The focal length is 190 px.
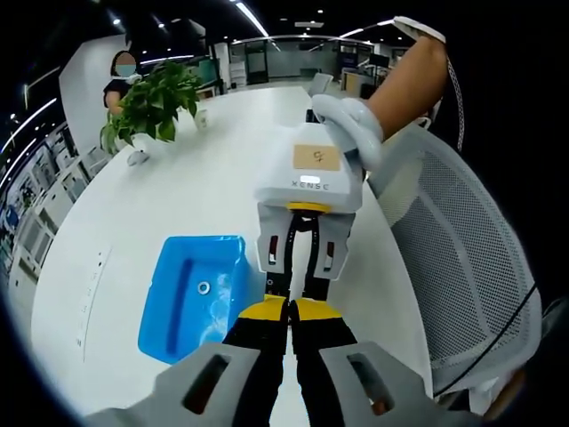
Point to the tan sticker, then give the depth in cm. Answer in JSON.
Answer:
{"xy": [317, 157], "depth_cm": 9.6}

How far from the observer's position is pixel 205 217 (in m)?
0.33

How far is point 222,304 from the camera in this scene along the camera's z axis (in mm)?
213

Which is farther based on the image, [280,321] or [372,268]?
[372,268]

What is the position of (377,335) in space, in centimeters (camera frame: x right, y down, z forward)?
(10.9, 14.8, 17.6)

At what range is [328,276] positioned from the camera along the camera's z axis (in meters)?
0.16

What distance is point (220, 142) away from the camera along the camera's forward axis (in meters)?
0.56

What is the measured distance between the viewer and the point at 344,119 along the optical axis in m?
0.09

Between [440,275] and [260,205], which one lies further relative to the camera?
[440,275]

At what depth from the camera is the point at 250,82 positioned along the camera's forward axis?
17.675 ft

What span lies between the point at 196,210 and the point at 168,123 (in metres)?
0.33

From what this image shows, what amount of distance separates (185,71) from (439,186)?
74.6 centimetres

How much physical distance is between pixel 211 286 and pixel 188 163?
1.317ft

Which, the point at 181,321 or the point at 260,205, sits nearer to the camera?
the point at 260,205

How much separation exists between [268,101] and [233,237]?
3.289ft

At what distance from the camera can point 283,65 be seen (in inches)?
194.21

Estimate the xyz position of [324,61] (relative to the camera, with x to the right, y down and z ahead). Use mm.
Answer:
(1209, -5163, 4723)

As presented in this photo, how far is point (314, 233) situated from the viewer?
16.7 cm
